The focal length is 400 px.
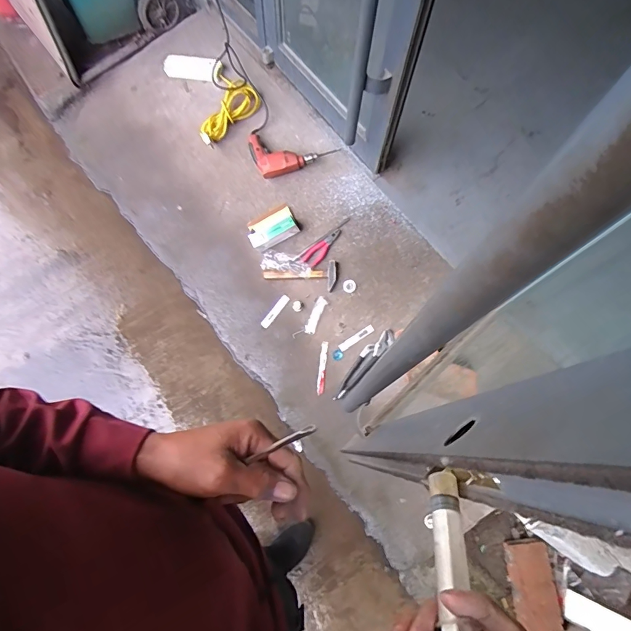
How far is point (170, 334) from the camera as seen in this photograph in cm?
122.8

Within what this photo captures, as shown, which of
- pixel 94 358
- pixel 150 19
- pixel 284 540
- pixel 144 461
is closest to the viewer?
pixel 144 461

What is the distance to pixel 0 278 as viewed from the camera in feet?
3.922

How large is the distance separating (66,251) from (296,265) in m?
0.711

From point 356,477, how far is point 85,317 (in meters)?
0.925

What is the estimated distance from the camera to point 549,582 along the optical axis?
3.451 ft

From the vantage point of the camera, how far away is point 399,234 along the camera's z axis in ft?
4.062

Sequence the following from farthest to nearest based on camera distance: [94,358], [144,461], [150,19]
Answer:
[150,19] > [94,358] > [144,461]

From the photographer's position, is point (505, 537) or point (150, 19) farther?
point (150, 19)

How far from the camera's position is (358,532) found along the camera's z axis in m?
1.142

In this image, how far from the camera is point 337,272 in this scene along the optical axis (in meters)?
1.235

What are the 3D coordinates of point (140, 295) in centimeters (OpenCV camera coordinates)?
(-54.6, -6.2, 125.9)

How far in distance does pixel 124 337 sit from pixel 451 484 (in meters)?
1.115

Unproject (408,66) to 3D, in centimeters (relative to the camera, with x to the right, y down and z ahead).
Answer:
(21.9, -58.2, 94.7)

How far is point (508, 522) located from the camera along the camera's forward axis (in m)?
1.133

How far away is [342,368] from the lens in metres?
1.207

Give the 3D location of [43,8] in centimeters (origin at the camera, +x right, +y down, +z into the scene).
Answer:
(-91.2, -102.8, 135.7)

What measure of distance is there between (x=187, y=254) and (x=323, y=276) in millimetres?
444

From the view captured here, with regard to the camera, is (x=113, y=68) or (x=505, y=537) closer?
(x=505, y=537)

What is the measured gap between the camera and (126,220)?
4.305 ft

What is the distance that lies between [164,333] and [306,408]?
0.484 m

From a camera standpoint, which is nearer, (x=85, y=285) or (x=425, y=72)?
(x=85, y=285)

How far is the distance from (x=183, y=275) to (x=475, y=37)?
4.368ft
